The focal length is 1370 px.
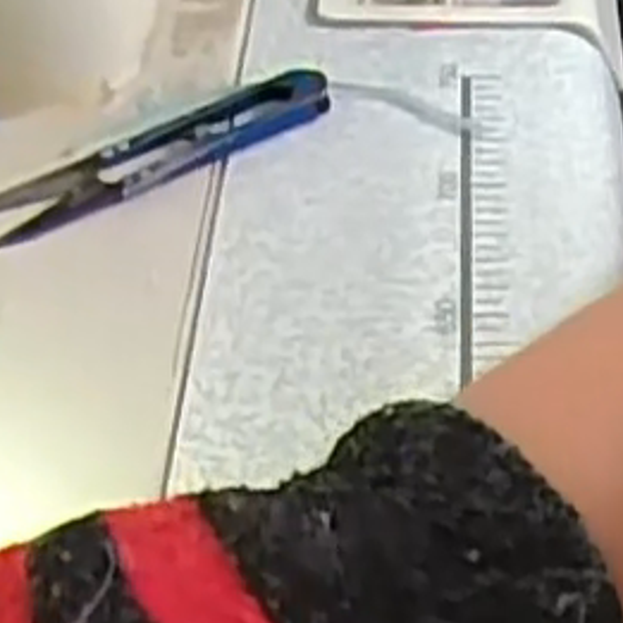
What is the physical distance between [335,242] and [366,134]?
47 mm

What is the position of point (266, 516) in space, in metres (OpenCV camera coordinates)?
(-0.008, 0.037, 0.245)

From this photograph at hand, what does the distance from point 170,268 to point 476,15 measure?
14.6 cm

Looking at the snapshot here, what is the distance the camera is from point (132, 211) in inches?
14.95

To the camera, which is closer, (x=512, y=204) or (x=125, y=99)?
(x=512, y=204)

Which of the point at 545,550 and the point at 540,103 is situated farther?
the point at 540,103

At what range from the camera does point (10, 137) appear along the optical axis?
16.09 inches

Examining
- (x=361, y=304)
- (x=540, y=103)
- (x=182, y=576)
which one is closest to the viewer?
(x=182, y=576)

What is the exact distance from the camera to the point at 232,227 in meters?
0.377

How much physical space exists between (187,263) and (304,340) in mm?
42

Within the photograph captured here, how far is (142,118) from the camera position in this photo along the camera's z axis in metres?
0.413

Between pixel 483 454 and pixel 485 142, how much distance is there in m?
0.166

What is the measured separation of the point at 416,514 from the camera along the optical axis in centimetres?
24.3

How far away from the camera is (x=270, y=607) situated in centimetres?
22.6

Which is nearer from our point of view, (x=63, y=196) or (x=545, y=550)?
(x=545, y=550)

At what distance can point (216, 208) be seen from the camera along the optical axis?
38.1cm

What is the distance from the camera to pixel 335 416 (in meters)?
0.332

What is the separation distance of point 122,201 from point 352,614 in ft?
0.608

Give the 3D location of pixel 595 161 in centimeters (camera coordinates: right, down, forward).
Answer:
(8.3, -4.4, 39.4)

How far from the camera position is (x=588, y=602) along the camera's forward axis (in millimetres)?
238

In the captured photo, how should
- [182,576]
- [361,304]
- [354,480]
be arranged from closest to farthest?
[182,576], [354,480], [361,304]

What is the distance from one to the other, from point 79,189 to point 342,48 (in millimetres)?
96

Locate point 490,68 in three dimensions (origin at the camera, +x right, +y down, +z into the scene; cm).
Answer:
(5.5, -7.5, 42.0)
